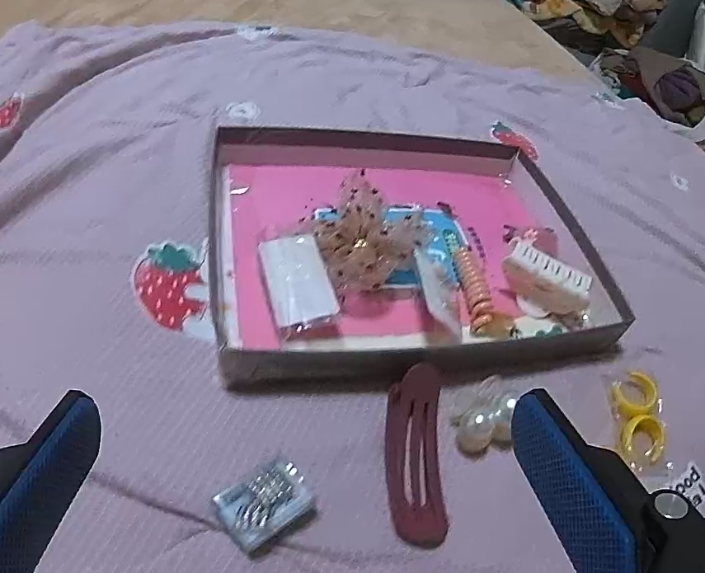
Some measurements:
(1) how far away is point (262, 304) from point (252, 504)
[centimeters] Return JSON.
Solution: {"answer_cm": 14.2}
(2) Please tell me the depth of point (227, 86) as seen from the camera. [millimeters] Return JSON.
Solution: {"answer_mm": 505}
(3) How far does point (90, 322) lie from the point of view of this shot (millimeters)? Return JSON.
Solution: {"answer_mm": 289}
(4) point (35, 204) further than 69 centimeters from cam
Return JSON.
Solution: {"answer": false}
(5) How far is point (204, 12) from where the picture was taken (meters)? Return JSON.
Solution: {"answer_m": 0.690}
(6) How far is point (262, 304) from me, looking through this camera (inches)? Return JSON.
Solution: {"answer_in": 13.1}
